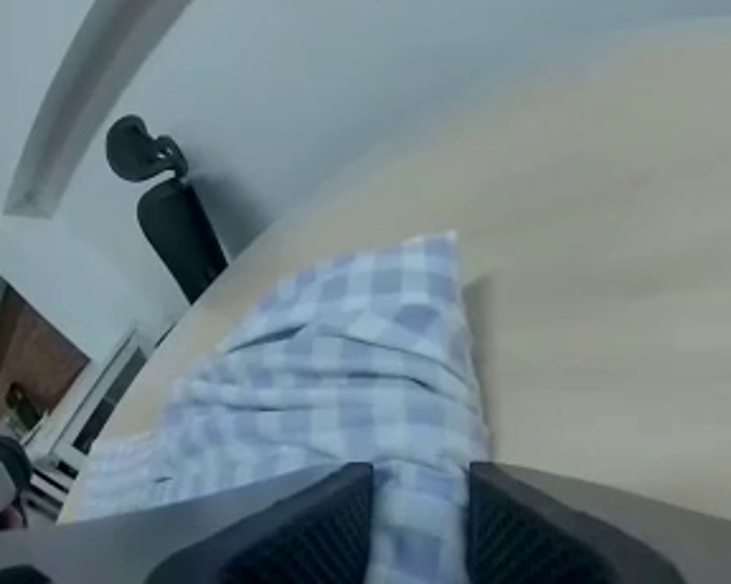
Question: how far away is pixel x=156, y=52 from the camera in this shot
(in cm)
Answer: 97.0 cm.

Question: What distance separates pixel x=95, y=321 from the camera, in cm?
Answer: 157.4 cm.

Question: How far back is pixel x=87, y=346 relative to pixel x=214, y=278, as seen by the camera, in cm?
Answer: 60.4 cm.

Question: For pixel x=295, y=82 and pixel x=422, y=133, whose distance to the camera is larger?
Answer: Pixel x=295, y=82.

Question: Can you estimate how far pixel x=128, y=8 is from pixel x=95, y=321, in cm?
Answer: 126.1 cm.

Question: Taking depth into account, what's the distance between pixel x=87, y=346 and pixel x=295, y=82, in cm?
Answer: 160.8 cm.

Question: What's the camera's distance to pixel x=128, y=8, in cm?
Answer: 88.6 cm.

